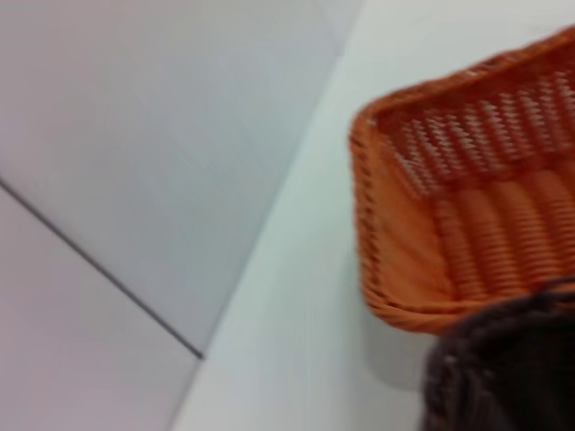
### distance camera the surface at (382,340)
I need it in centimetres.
39 cm

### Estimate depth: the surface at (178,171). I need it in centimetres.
46 cm

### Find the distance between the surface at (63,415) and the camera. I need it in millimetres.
368 mm

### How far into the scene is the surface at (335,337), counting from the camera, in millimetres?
410 mm

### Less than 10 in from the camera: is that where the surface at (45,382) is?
no

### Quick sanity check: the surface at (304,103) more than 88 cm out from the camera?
no

